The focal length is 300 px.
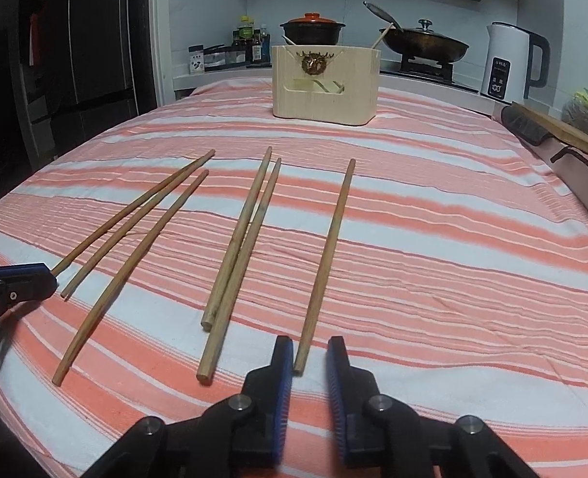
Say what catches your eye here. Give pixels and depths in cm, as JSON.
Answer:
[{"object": "white kettle", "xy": [509, 62], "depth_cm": 52.8}]

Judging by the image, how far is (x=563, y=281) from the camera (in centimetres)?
14.8

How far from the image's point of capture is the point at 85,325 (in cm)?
12.7

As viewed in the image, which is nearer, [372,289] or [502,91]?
[372,289]

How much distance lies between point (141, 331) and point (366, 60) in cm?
43.5

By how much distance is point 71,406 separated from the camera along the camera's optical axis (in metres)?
0.087

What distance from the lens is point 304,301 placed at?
148mm

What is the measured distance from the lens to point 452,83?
0.767 m

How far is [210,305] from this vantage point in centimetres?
14.0

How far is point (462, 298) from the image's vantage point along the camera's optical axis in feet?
0.476

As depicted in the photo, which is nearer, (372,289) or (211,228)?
(372,289)

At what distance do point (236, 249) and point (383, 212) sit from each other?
0.370 feet

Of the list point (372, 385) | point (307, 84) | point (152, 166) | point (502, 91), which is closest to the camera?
point (372, 385)

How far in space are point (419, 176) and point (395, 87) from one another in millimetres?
568

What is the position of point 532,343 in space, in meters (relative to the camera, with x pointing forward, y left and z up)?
(0.113, -0.126, -0.052)

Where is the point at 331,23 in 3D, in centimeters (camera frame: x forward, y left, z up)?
(87.6, -12.2, 79.4)

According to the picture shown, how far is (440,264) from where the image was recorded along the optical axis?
0.555ft

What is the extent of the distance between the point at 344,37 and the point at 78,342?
4.777 ft
